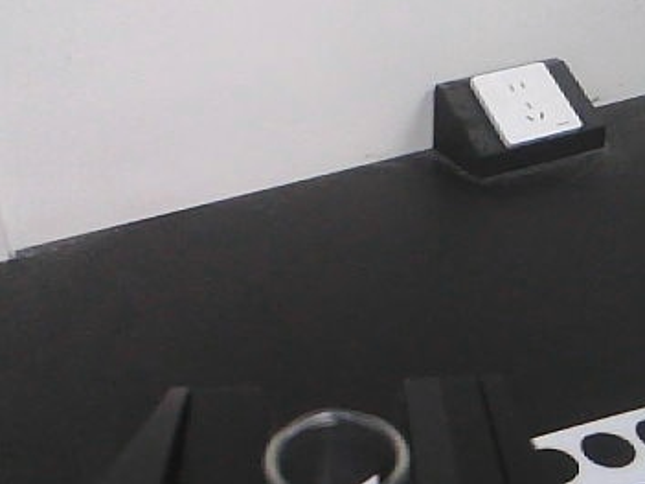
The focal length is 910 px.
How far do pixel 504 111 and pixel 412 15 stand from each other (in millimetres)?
127

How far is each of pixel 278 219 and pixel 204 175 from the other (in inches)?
3.32

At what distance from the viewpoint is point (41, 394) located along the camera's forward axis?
0.614 meters

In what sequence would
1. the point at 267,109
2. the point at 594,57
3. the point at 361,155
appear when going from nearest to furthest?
the point at 267,109 < the point at 361,155 < the point at 594,57

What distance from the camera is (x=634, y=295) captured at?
2.201 ft

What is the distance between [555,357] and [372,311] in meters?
0.138

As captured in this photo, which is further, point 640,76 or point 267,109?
point 640,76

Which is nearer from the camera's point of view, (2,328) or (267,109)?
(2,328)

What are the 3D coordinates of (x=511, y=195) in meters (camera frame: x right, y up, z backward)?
(0.172, 0.042, -0.820)

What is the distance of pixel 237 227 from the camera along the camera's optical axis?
800 millimetres

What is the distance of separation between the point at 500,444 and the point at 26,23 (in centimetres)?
68.5

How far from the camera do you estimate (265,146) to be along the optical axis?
846mm

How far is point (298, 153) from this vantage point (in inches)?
33.97

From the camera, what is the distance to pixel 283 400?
59.1 cm

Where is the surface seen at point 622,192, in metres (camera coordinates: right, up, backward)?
(0.270, 0.045, -0.813)

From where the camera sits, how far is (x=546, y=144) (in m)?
0.861

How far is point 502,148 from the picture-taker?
0.847 m

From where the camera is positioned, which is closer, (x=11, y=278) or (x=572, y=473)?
(x=572, y=473)

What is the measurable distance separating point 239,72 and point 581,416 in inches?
16.69

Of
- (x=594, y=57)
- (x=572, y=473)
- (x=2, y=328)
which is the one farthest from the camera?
(x=594, y=57)

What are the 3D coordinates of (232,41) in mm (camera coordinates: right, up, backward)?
(-78, 175, -786)

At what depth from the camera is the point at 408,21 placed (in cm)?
84.8

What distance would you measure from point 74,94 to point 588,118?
48.3 centimetres
